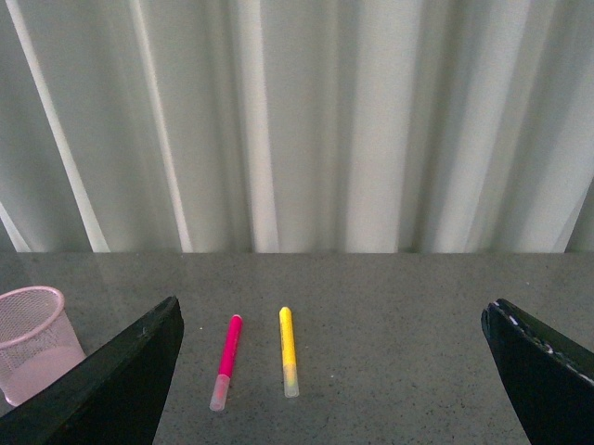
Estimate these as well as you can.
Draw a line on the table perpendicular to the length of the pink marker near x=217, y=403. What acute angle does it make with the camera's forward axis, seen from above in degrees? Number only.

88

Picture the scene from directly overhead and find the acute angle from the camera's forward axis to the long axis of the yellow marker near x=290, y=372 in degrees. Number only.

5

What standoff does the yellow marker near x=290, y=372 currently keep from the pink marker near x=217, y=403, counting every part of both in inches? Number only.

2

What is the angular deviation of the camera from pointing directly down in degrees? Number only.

62

